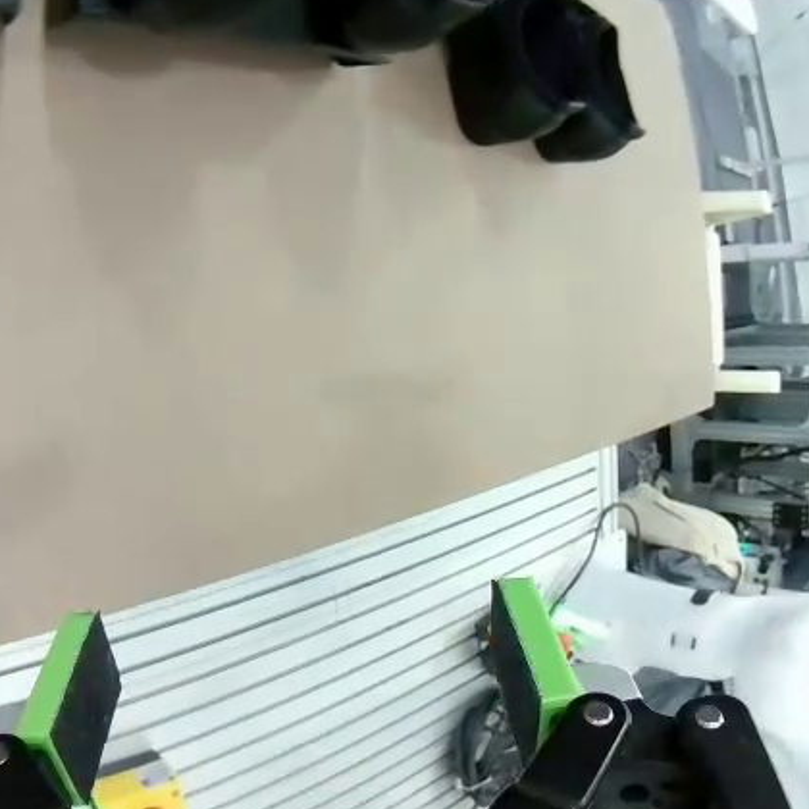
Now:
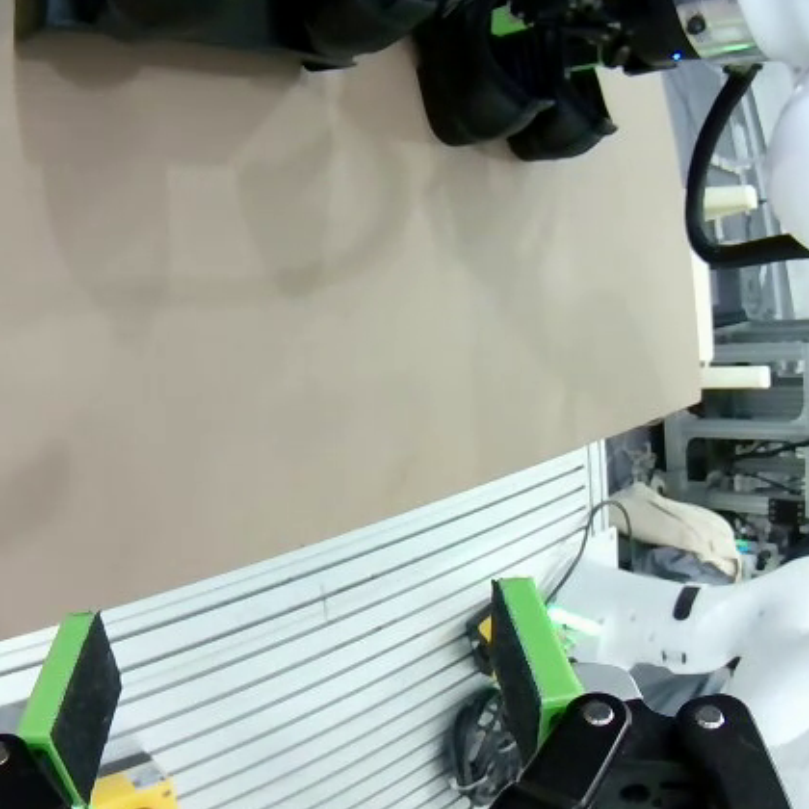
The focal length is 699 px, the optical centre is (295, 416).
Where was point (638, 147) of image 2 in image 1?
[660, 150]
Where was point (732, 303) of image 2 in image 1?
[742, 305]
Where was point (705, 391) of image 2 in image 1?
[717, 395]
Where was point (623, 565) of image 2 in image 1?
[630, 567]
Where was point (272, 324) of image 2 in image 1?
[298, 323]
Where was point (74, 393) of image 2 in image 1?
[97, 391]
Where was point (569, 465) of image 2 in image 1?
[581, 467]
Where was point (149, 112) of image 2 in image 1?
[178, 104]
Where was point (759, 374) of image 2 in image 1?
[770, 379]
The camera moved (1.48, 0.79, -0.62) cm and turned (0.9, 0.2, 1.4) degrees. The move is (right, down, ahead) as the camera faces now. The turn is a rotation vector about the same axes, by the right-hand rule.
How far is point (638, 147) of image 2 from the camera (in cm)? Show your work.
Match in image 1: (660, 150)
Lens distortion: too large to triangulate
Estimated depth ≈ 78.3 cm
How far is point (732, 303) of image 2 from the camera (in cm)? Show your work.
Match in image 1: (742, 305)
Lens distortion: too large to triangulate
Estimated depth ≈ 250.7 cm
